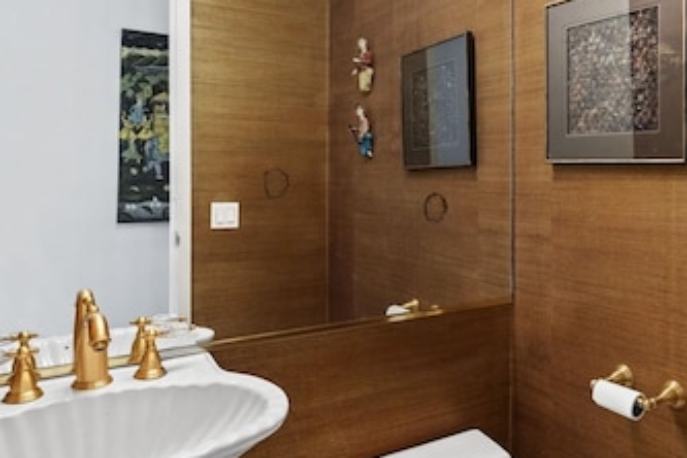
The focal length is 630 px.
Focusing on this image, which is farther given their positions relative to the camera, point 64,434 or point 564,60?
point 564,60

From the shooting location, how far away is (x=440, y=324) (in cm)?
179

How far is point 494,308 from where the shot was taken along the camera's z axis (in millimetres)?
1852

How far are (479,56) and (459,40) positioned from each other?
0.08 metres

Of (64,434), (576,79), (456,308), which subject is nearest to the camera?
(64,434)

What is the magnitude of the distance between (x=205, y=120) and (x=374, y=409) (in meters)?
0.85

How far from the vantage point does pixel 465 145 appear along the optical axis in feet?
6.12

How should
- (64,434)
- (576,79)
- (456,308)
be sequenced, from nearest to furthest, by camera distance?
(64,434) → (576,79) → (456,308)

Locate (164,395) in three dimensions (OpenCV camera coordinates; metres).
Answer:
(-0.33, 0.31, 1.34)

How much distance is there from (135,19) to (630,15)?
1136mm

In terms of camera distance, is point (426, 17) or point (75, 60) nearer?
point (75, 60)

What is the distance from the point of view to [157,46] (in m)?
1.50

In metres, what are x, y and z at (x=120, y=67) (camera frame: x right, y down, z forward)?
(-0.48, -0.36, 1.48)

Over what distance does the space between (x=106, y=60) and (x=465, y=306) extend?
111 cm

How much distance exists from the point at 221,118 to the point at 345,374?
0.71m

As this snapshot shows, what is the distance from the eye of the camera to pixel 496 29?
1.80 meters

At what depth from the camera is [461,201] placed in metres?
1.87

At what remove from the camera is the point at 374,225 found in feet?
5.82

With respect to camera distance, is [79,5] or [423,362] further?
[423,362]

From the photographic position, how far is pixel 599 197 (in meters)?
1.52

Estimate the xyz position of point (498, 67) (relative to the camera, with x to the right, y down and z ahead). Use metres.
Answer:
(0.47, -0.49, 1.80)

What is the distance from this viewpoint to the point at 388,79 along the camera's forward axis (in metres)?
1.77

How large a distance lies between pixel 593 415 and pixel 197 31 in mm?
1370
